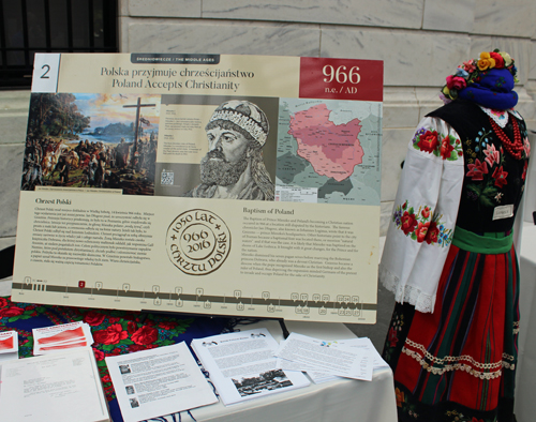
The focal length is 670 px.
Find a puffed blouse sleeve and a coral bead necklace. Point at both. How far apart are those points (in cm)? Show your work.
Puffed blouse sleeve: at (423, 215), depth ~ 193.2 cm
Coral bead necklace: at (507, 141), depth ~ 195.3 cm
Difference across the image ~ 33.1 cm
Depth difference = 195.3 - 193.2 = 2.1 cm
Distance = sqrt(difference across the image**2 + depth difference**2) = sqrt(33.1**2 + 2.1**2) = 33.2 cm
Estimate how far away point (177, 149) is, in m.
1.709
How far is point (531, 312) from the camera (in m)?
2.227
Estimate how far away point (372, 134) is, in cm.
169.7
